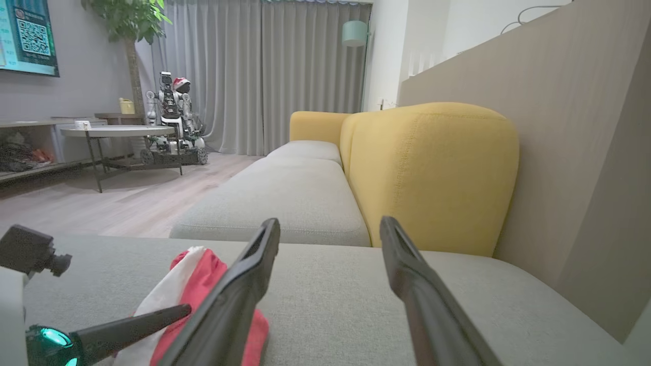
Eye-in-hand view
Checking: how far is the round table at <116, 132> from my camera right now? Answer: 1824 millimetres
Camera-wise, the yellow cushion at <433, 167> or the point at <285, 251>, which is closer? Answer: The point at <285, 251>
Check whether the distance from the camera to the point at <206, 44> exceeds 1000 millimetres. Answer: Yes
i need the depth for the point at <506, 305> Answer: 371 millimetres
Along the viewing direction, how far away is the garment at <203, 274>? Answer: 267 millimetres
